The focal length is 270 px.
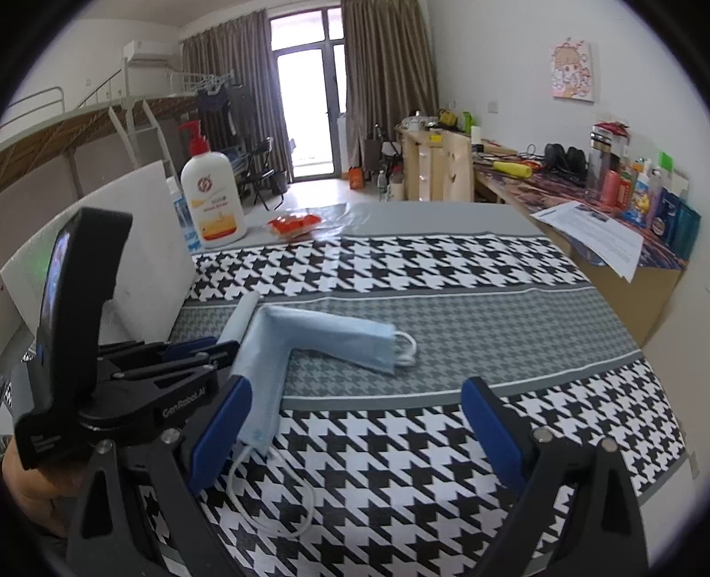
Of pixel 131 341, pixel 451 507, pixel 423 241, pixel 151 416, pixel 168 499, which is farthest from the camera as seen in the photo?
pixel 423 241

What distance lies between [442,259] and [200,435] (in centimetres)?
28.9

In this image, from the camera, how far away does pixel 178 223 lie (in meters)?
0.242

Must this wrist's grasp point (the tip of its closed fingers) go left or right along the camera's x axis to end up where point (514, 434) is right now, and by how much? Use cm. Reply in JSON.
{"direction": "right", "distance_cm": 4.9}

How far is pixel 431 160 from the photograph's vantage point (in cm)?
136.2

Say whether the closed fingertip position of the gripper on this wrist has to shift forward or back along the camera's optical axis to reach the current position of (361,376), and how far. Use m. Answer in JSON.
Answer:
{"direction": "forward", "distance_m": 0.058}

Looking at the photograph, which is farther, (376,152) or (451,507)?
(376,152)

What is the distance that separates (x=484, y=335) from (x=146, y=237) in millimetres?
314

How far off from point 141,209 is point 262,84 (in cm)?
375.2

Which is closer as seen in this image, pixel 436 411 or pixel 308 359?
pixel 436 411

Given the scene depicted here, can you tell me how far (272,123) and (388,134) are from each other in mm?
1534

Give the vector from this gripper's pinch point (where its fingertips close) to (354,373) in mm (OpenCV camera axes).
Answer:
(-2, 14, 61)

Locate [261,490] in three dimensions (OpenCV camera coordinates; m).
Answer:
(-0.055, 0.110, 0.125)

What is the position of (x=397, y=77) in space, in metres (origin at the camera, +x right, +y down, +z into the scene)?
(0.512, -2.769, 2.462)

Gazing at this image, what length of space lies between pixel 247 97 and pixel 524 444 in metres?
3.914

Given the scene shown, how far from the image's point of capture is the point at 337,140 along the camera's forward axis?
3197mm

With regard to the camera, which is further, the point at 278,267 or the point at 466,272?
the point at 278,267

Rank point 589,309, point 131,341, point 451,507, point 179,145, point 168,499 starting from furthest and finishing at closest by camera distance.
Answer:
point 179,145
point 589,309
point 131,341
point 451,507
point 168,499

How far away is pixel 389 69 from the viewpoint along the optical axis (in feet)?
7.875

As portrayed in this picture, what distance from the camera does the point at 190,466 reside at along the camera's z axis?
0.058 meters

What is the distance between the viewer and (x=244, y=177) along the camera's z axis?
3.085 m

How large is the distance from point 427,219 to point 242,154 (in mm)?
3484

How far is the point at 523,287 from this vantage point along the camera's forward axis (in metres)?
0.249

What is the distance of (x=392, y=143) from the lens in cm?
247.9

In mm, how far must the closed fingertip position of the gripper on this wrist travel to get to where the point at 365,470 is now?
60

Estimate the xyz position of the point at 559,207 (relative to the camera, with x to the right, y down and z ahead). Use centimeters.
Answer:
(45.1, -21.1, 44.8)

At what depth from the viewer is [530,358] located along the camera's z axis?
182 mm
